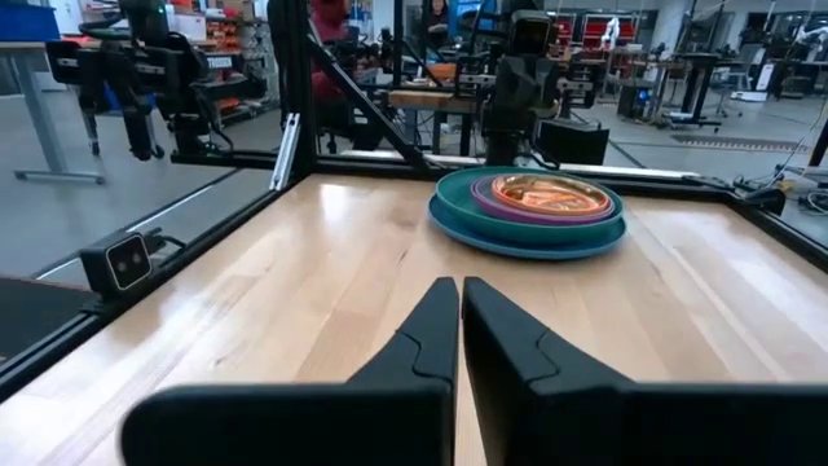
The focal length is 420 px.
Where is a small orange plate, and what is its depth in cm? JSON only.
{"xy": [550, 194], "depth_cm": 59.4}
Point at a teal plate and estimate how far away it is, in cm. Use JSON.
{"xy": [515, 232], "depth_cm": 47.8}
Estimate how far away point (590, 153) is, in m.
2.568
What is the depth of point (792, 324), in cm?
38.0
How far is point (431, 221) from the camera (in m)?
0.574
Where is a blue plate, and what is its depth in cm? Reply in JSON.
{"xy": [576, 250], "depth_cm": 46.7}
